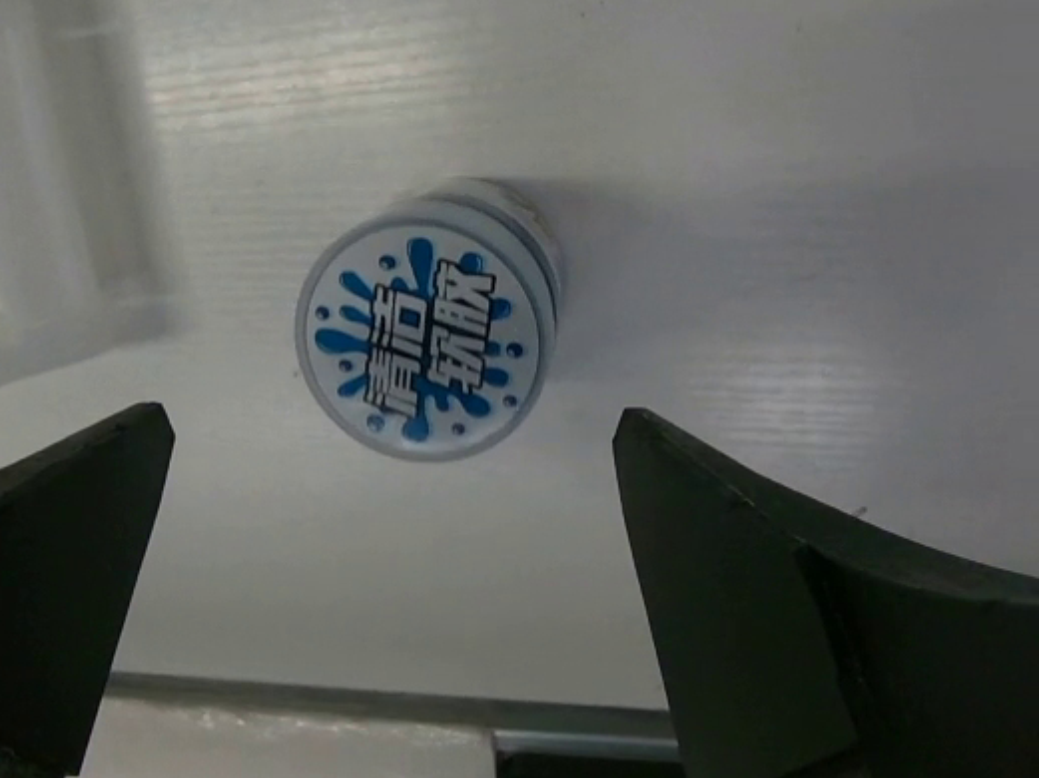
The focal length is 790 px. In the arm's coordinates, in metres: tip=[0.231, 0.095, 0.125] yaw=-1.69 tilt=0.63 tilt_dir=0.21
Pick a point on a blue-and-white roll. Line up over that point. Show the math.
Blue-and-white roll: pixel (425, 342)
Where the gripper would land: (436, 358)
Gap right in the image ≈ -0.003 m
Gap up in the image ≈ 0.004 m
Image right, in the arm's axes = (cos(yaw), sin(yaw)) = (cos(-1.69), sin(-1.69)) = (-0.119, -0.993)
Image up, in the arm's axes = (-sin(yaw), cos(yaw)) = (0.993, -0.119)
Move = gap right × image right + gap up × image up = -0.003 × (-0.119, -0.993) + 0.004 × (0.993, -0.119) = (0.004, 0.003) m
Target = tip + move = (0.231, 0.095) + (0.004, 0.003) = (0.235, 0.098) m
Distance to move = √(0.004² + 0.003²) = 0.005 m
Lined up before the move (within 0.02 m)? 0.005 < 0.02, so yes
